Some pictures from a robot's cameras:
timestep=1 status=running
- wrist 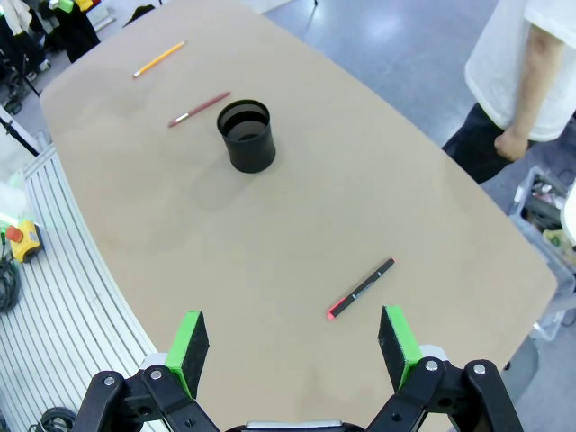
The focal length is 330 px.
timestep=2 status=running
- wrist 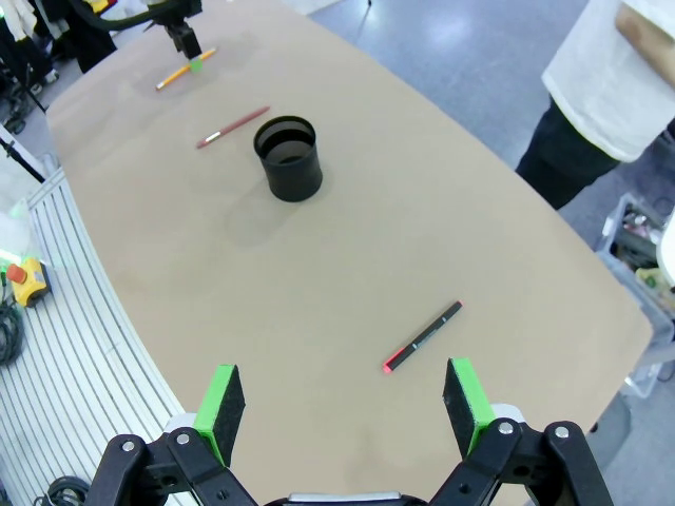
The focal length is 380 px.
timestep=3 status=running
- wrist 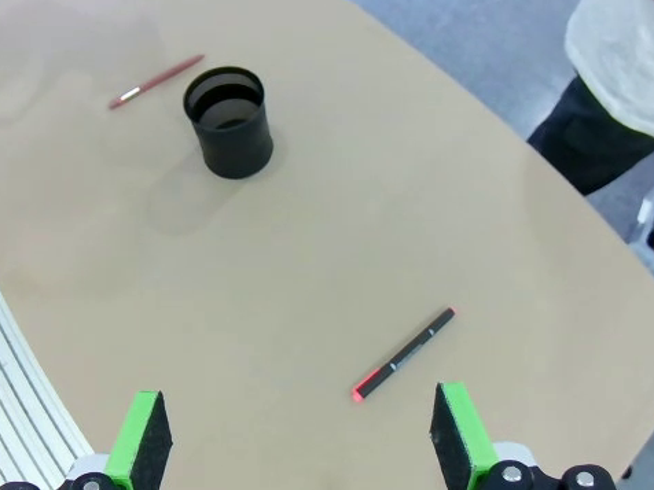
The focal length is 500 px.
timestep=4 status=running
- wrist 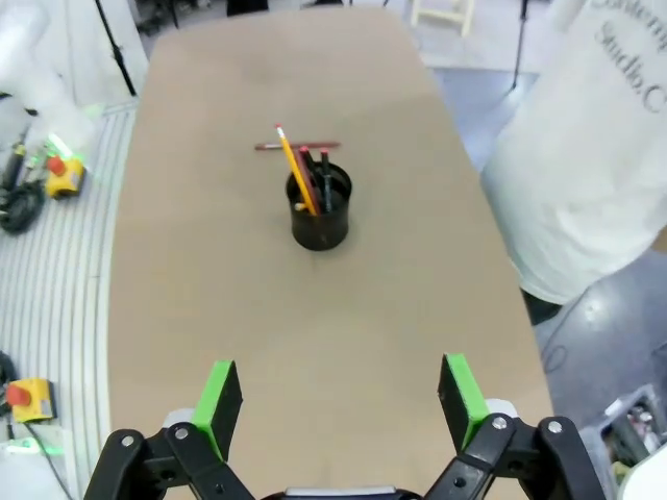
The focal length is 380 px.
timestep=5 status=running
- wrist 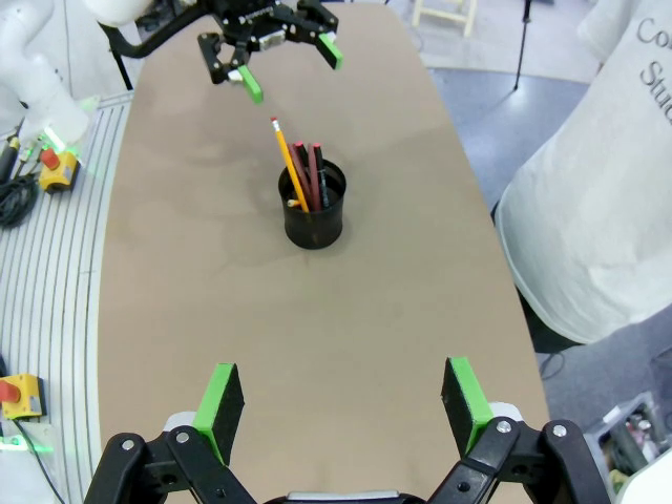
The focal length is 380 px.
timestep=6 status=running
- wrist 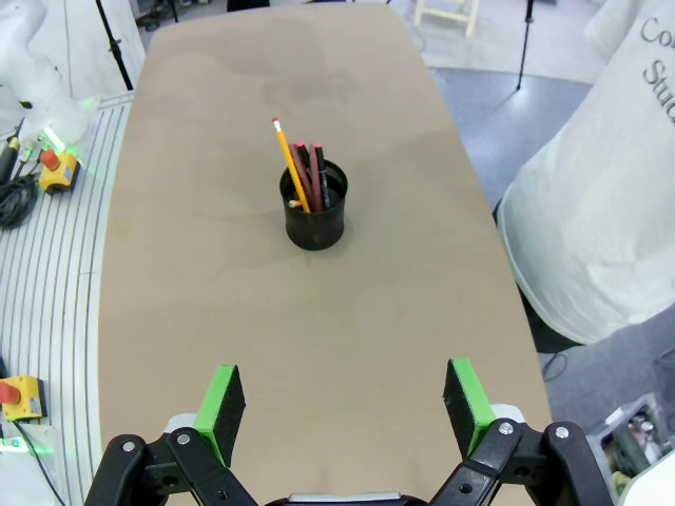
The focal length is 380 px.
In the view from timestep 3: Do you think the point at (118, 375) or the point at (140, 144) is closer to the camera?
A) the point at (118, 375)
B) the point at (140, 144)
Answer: A)
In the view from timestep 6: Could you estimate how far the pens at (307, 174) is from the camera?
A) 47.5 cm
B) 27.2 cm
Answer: A)
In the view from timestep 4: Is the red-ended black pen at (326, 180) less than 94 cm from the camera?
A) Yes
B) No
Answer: A)
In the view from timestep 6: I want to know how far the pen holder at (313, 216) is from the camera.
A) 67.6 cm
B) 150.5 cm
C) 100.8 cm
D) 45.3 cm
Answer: D)
